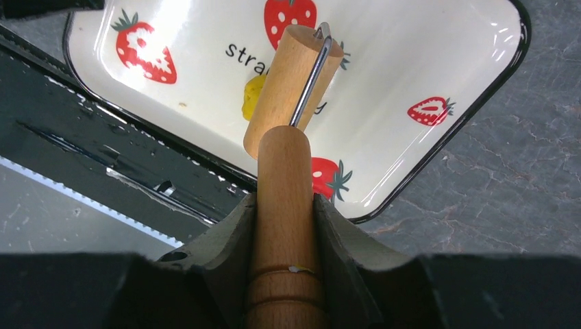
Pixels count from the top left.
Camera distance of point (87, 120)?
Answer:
roughly 12.0 in
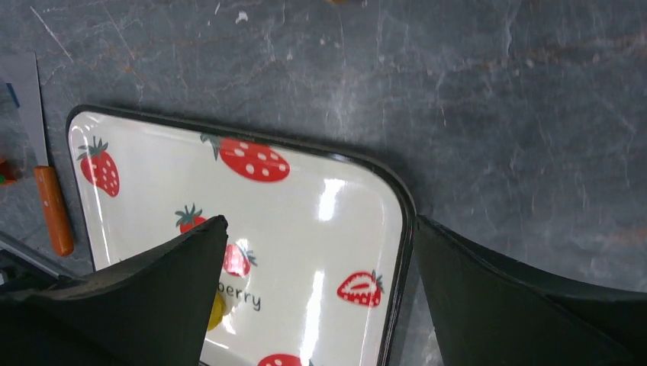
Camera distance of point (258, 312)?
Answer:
roughly 12.3 in
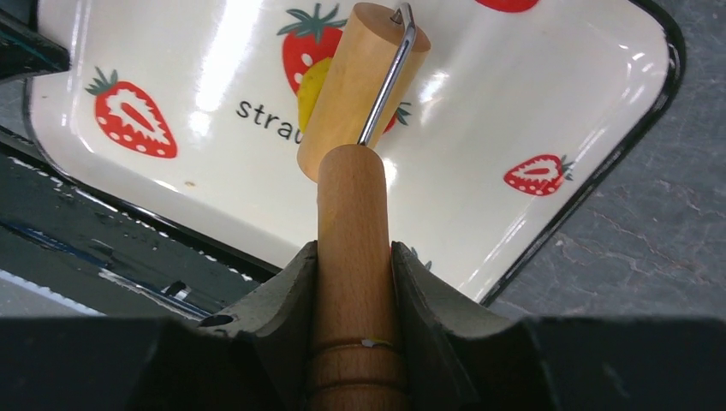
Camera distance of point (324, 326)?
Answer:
roughly 4.1 in
